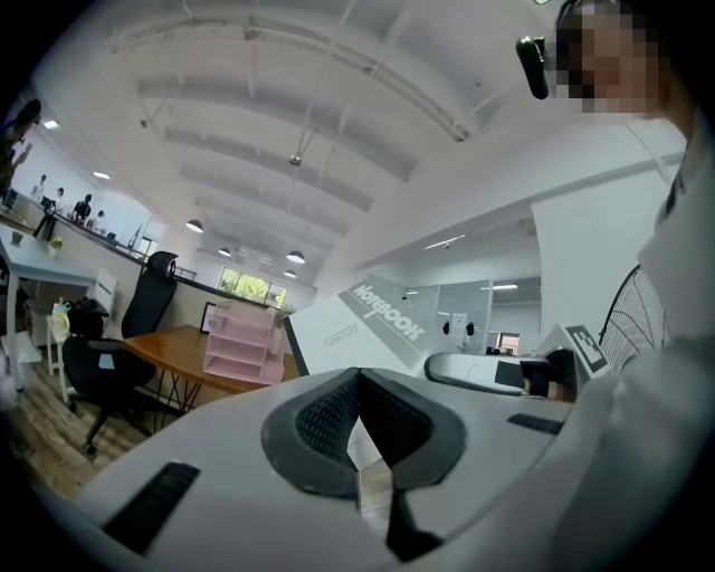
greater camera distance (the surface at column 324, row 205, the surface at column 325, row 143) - The surface at column 324, row 205
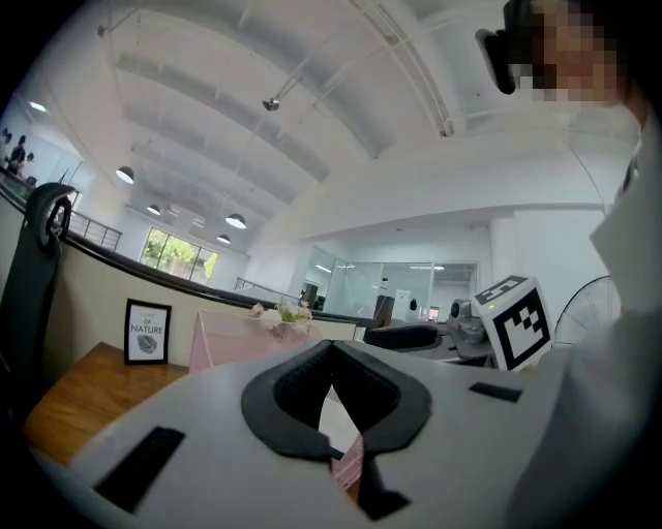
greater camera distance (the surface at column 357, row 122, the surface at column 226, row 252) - The surface at column 226, row 252
